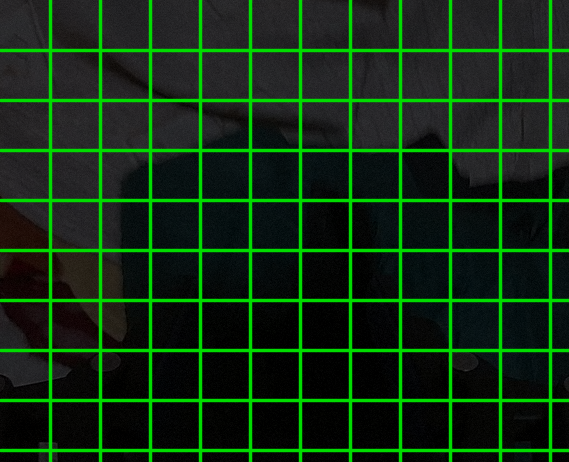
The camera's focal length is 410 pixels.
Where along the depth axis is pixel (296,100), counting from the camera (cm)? 25.5 centimeters
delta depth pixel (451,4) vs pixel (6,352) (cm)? 6.2 centimeters
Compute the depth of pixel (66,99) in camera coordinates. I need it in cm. 23.9 centimeters
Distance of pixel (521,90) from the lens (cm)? 26.9 centimeters
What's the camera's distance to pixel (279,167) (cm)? 20.1 centimeters
